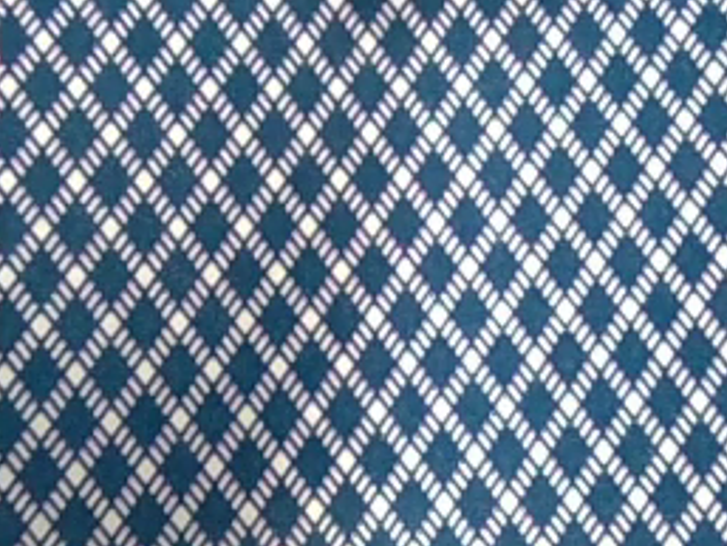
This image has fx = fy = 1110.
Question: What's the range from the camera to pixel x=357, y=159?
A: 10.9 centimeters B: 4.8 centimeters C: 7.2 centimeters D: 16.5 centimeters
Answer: C

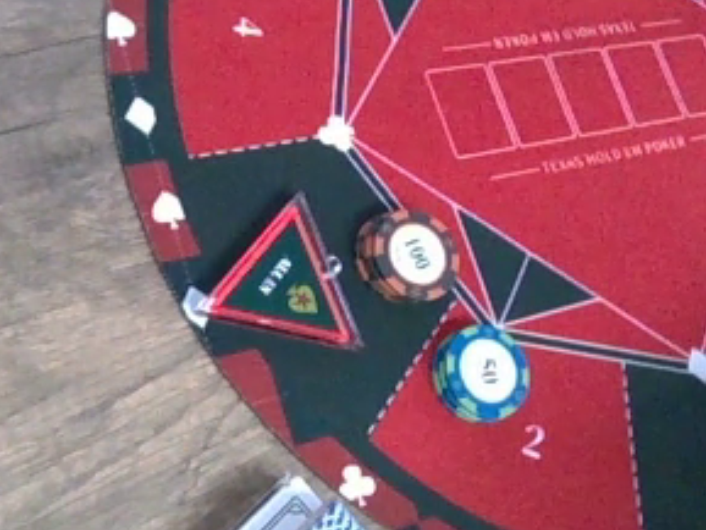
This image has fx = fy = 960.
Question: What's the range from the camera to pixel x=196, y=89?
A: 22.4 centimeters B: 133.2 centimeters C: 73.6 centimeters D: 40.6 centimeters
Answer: D

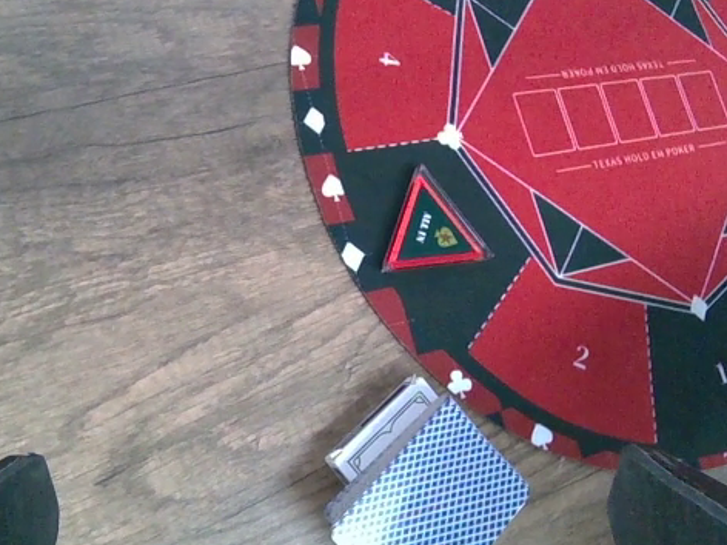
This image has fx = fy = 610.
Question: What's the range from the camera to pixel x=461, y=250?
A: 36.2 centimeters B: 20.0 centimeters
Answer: A

